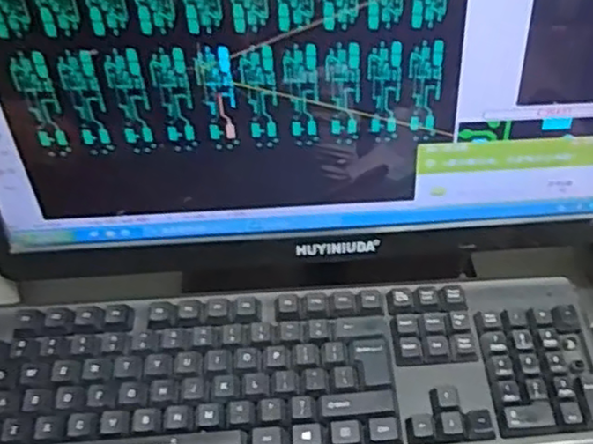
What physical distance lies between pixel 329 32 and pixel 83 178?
41.5 centimetres

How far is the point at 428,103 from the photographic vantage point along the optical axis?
405 mm

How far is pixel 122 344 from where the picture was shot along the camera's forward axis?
44.8cm

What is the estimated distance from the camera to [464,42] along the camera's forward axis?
1.268 ft

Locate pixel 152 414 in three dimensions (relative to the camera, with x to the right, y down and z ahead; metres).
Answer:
(-0.087, 0.120, 0.412)

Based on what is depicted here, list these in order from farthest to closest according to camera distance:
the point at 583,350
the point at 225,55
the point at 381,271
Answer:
the point at 381,271
the point at 583,350
the point at 225,55

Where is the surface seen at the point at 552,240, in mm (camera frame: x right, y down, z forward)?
(187, 13, 467)

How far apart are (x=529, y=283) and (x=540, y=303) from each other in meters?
0.022

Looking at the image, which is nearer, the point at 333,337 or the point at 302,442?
the point at 302,442

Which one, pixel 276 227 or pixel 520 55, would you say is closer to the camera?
pixel 520 55

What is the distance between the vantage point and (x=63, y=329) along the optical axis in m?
0.456

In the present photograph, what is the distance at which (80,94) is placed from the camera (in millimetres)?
402

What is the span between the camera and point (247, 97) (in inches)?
15.78

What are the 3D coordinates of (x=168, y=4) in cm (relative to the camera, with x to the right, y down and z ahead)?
(-6.2, -10.8, 37.5)

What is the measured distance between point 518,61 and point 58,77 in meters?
0.256

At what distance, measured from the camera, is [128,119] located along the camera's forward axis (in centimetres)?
40.8

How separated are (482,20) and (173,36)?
0.550 feet

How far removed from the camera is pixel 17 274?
469 mm

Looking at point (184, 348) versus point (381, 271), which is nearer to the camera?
point (184, 348)

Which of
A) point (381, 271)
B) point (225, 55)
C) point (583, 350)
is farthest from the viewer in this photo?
point (381, 271)

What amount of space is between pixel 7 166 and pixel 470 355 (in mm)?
306

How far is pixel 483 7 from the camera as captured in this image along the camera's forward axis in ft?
1.235

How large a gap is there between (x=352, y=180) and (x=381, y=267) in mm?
251
